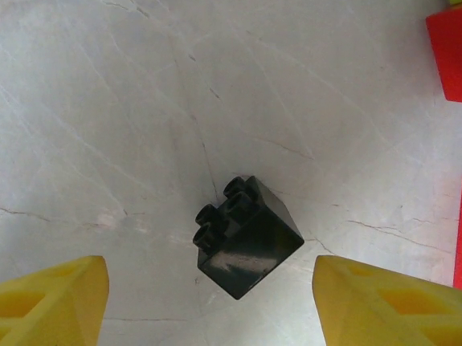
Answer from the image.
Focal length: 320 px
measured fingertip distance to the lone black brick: 2 cm
